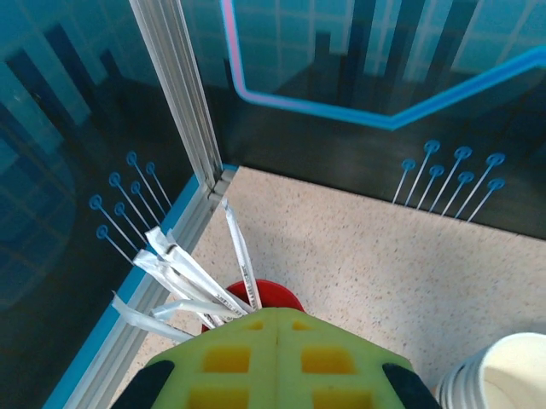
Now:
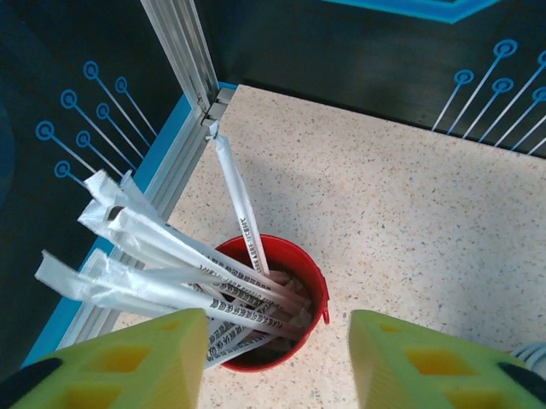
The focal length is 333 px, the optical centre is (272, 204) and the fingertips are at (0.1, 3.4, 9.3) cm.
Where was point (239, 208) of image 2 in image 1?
[242, 257]
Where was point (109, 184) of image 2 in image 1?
[161, 235]
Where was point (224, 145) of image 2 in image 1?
[231, 213]
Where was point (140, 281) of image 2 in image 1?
[182, 305]
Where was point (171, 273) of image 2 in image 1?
[195, 301]
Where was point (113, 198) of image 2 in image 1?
[163, 245]
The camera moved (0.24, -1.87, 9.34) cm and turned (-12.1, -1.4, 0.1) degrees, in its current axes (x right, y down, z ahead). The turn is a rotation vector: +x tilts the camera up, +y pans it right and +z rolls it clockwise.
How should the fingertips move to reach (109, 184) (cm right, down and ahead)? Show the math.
Match in image 1: (161, 235)
Lens distortion: small
Without the rotation = (161, 235) rotated by (12.1, 1.4, -0.1) degrees = (170, 165)
Disparity in x = 170 − 109 = 61 px
Pixels from centre = 170 − 272 = -102 px
Depth = (focal length × move right − pixels from centre × move ahead) / disparity = (333 × 0.24 − (-102) × 9.34) / 61 = (79.92 − (-952.68)) / 61 = 1032.6 / 61 = 16.9 cm
Right of the camera = (x − centre x) × depth / focal length = (109 − 272) × 16.9 / 333 = -8.3 cm
Down from the camera = (y − centre y) × depth / focal length = (184 − 204) × 16.9 / 333 = -1.0 cm
From the fingertips = (right, down, depth) − fingertips = (-8.3, -1.0, 16.9) − (0.1, 3.4, 9.3) = (-8.4, -4.4, 7.6) cm
Between the fingers? no
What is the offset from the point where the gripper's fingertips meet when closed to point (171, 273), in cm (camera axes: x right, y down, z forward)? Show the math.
Match in image 1: (195, 301)
Lens distortion: small
Without the rotation = (195, 301) rotated by (12.1, 1.4, -0.1) degrees = (206, 228)
Disparity in y = 228 − 273 = -45 px
Pixels from centre = 228 − 204 = 24 px
Depth = (focal length × move down − pixels from centre × move ahead) / disparity = (333 × (-1.87) − 24 × 9.34) / (-45) = (-622.71 − 224.16) / (-45) = -846.87 / (-45) = 18.8 cm
Right of the camera = (x − centre x) × depth / focal length = (171 − 272) × 18.8 / 333 = -5.7 cm
Down from the camera = (y − centre y) × depth / focal length = (273 − 204) × 18.8 / 333 = 3.9 cm
From the fingertips = (right, down, depth) − fingertips = (-5.7, 3.9, 18.8) − (0.1, 3.4, 9.3) = (-5.8, 0.5, 9.5) cm
Between the fingers? no
